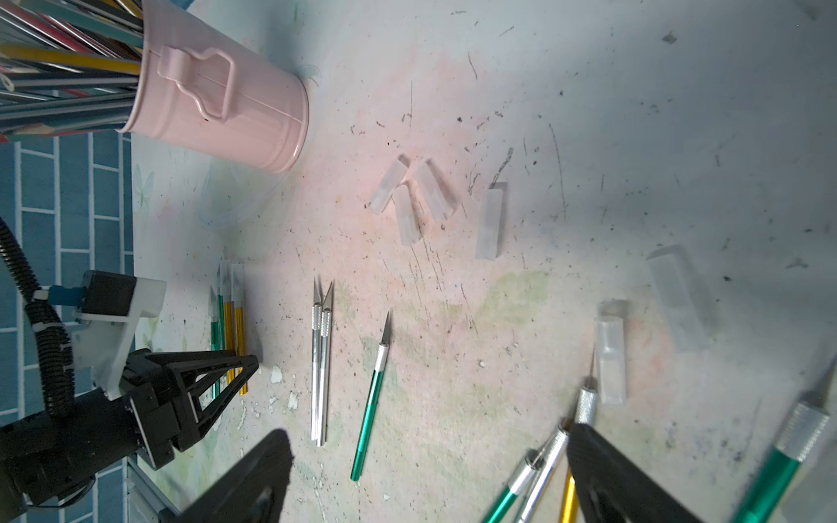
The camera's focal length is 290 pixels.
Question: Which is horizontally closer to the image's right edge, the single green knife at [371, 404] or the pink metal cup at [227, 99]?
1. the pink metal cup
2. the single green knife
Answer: 2.

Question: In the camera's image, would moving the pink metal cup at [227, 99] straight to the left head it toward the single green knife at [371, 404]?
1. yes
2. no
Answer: 2.

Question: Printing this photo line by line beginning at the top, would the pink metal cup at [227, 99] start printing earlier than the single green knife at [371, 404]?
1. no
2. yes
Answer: 2.

